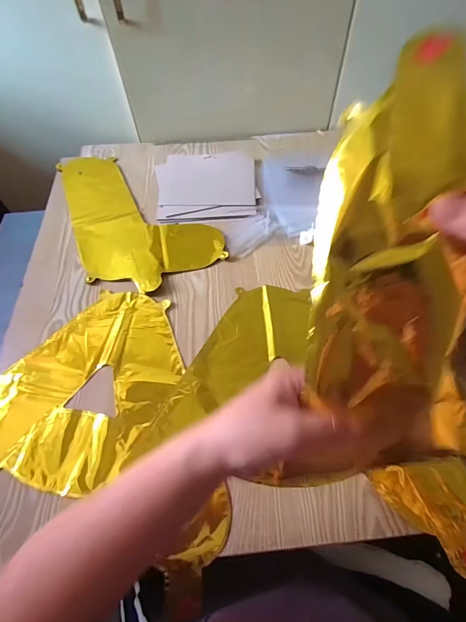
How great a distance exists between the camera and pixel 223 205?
0.624 metres

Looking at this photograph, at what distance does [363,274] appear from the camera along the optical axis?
0.214 metres

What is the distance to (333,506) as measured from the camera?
0.349 metres

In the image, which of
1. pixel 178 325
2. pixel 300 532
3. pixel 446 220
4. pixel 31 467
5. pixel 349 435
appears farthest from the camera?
pixel 178 325

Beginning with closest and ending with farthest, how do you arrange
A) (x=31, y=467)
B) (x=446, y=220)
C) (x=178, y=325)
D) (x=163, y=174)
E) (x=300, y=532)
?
(x=446, y=220) → (x=300, y=532) → (x=31, y=467) → (x=178, y=325) → (x=163, y=174)

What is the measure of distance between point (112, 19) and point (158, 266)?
45.8cm

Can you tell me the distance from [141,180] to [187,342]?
0.411 metres

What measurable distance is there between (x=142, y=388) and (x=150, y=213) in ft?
1.180

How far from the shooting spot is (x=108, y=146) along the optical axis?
0.748 meters

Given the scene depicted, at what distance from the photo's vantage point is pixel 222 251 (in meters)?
0.554

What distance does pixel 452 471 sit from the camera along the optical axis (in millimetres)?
369

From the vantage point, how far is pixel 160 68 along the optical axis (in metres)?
0.645

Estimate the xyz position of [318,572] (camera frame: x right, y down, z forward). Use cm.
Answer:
(12.0, 36.7, 43.8)

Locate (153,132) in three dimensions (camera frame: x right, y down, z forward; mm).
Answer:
(-186, -414, 725)

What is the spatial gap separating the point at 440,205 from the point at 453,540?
1.146 ft

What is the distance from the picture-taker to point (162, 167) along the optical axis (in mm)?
693

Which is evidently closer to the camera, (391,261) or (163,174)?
(391,261)

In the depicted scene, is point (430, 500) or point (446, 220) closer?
point (446, 220)

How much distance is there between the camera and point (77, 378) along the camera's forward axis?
1.492 ft

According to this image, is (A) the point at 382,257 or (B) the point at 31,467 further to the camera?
(B) the point at 31,467

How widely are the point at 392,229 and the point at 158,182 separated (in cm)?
57.9

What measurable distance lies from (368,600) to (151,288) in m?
0.523

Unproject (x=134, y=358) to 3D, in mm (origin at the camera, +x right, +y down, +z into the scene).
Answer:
(-143, 69, 453)
